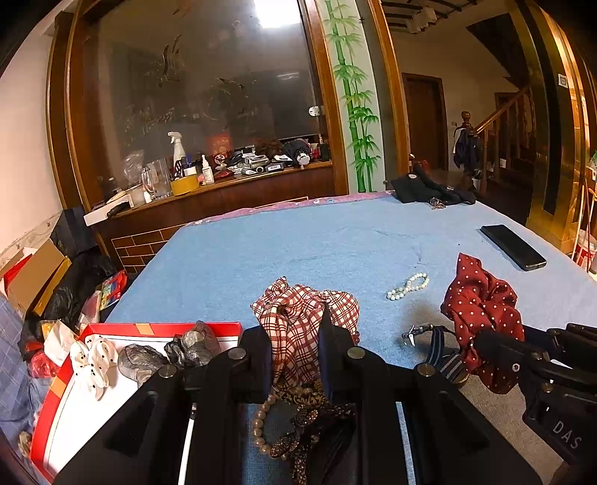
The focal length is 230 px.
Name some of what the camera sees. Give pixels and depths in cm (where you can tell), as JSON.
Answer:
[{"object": "white dotted scrunchie", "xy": [93, 358]}, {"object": "striped band", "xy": [440, 347]}, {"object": "red-and-white plaid scrunchie", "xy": [299, 317], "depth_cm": 10.4}, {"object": "pearl strand", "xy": [261, 418]}, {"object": "red-rimmed white box", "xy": [157, 329], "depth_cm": 23.1}, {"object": "black phone", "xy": [513, 247]}]

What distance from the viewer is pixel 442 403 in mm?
49

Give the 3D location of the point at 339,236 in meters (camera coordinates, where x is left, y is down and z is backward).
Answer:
(-0.081, -0.025, -0.432)

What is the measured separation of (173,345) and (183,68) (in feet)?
3.44

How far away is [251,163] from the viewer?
2.531 feet

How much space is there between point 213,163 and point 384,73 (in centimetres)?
77.8

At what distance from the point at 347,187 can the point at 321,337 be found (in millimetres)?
783

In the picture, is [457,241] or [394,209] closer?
[457,241]

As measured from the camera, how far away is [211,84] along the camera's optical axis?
70.7cm

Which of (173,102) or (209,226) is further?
(173,102)

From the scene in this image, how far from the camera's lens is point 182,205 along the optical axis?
0.76 metres

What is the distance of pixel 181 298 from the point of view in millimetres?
327

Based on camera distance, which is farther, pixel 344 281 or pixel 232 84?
pixel 232 84

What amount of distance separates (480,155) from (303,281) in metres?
3.00

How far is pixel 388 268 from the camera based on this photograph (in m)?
0.32

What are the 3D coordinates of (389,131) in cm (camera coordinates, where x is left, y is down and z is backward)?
(-36.4, -46.6, -76.0)

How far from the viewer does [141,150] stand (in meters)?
0.84

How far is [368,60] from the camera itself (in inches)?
26.11
